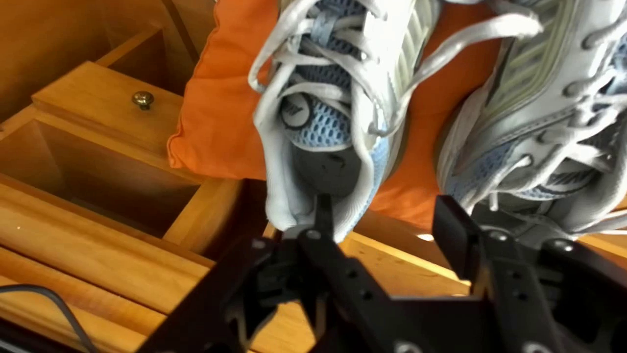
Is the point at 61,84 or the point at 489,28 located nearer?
the point at 489,28

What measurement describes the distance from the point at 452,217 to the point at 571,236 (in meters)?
0.10

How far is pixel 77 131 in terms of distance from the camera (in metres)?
0.38

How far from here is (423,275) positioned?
14.50 inches

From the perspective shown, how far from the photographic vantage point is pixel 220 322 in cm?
8.4

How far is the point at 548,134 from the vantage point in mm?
145

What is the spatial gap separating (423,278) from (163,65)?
1.582ft

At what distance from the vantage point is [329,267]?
3.89 inches

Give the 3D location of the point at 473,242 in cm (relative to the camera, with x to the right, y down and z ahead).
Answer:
(5.6, 2.3, 12.7)

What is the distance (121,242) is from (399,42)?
0.22m

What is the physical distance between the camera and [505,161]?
0.16 m

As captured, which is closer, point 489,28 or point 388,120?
point 489,28

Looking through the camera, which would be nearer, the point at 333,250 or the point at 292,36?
the point at 333,250

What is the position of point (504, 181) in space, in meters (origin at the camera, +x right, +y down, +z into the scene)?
(0.089, 0.002, 0.169)

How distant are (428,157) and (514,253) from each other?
0.539 ft

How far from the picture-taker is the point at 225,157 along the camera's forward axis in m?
0.33

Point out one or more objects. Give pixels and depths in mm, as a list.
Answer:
- shoe (318, 122): 163 mm

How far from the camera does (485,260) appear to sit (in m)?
0.10
